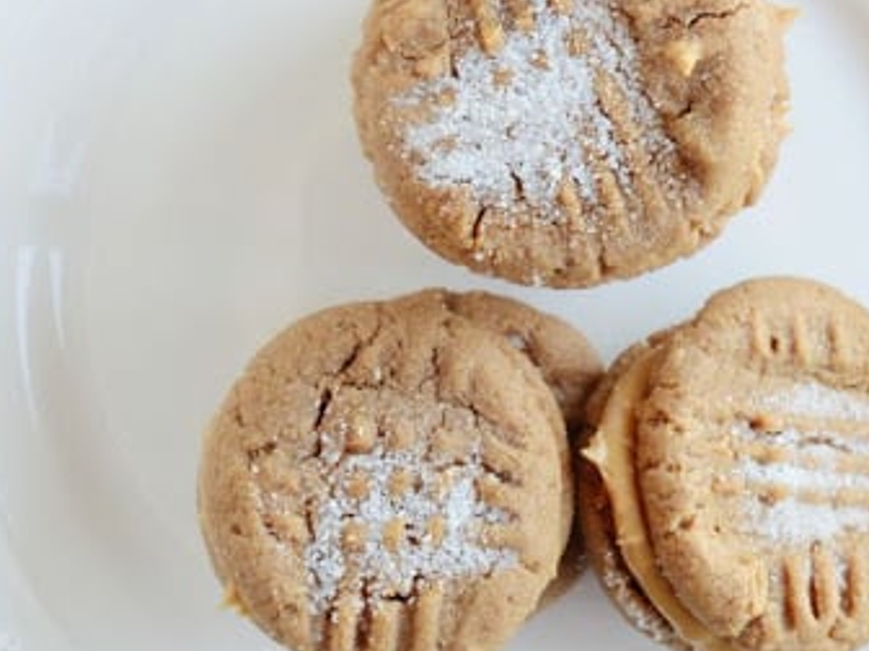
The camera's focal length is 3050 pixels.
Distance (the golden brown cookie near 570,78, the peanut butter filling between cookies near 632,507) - 70 millimeters
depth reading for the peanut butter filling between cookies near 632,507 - 493 millimeters
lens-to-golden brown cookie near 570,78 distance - 492 millimeters
